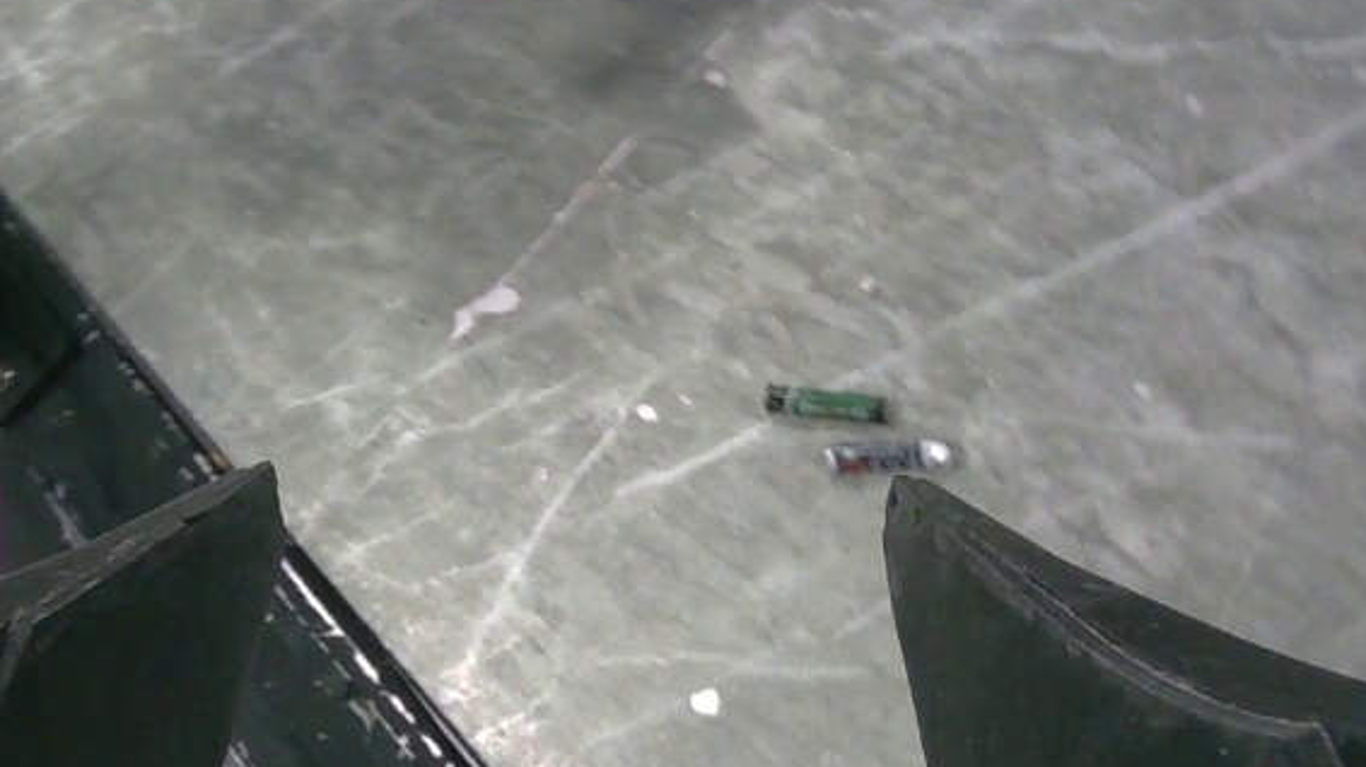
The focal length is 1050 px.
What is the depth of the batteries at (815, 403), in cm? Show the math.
Actual span ≈ 4.5 cm
Endpoints: (763, 398), (890, 412)
Span in the image = √((890 - 763)² + (412 - 398)²) = 128 px
Distance from the camera = focal length × actual span / span in the image = 1050 × 4.5 / 128 = 36.9 cm
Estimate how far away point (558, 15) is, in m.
0.459
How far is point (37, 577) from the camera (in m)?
0.102
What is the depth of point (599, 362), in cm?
40.8
